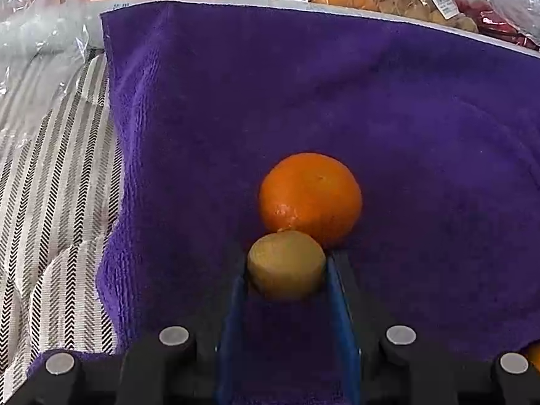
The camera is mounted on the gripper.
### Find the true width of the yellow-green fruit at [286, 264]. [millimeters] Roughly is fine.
Roughly 24 millimetres.

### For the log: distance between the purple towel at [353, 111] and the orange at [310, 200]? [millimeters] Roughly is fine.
Roughly 96 millimetres in a straight line.

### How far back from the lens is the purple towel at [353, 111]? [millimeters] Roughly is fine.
Roughly 217 millimetres from the viewpoint.

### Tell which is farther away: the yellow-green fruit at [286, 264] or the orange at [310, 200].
The orange.

